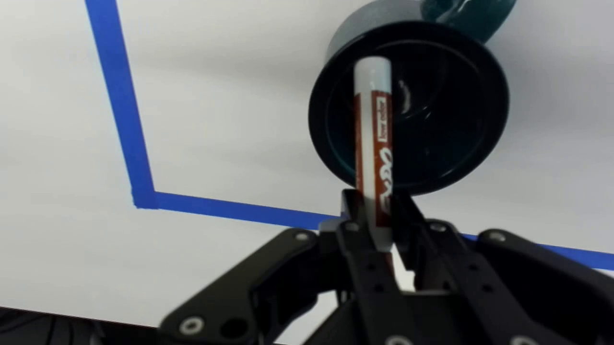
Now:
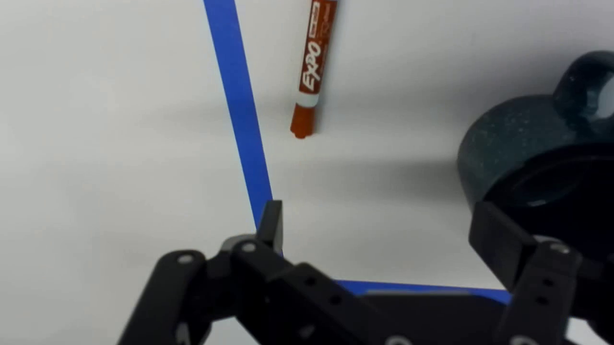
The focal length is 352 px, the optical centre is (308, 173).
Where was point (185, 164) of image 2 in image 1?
[32, 34]
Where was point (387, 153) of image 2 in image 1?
[266, 56]
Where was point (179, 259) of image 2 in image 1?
on the gripper
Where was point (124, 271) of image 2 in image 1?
out of view
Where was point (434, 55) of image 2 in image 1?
out of view
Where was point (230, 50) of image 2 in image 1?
out of view
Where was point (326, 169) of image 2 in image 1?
[201, 66]
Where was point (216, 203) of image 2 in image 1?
[73, 90]
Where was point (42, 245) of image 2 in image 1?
out of view
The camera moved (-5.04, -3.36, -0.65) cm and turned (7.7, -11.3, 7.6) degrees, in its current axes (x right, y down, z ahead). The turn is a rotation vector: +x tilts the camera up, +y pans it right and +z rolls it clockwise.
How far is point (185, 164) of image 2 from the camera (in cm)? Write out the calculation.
Same point in image 1: (32, 34)
Lens distortion: small
Without the rotation = (32, 34) rotated by (-7.7, 11.3, -7.6) degrees = (127, 127)
Shift in x = 127 − 185 = -58 px
Pixels from centre = 127 − 308 = -181 px
Depth = (focal length × move right − pixels from centre × move ahead) / shift = (352 × (-5.04) − (-181) × (-0.65)) / (-58) = (-1774.08 − 117.65) / (-58) = -1891.73 / (-58) = 32.6 cm
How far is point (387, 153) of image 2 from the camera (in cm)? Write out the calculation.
Same point in image 1: (266, 56)
Lens distortion: small
Without the rotation = (266, 56) rotated by (-7.7, 11.3, -7.6) degrees = (324, 109)
Shift in x = 324 − 387 = -63 px
Pixels from centre = 324 − 308 = 16 px
Depth = (focal length × move right − pixels from centre × move ahead) / shift = (352 × (-5.04) − 16 × (-0.65)) / (-63) = (-1774.08 − (-10.4)) / (-63) = -1763.68 / (-63) = 28.0 cm
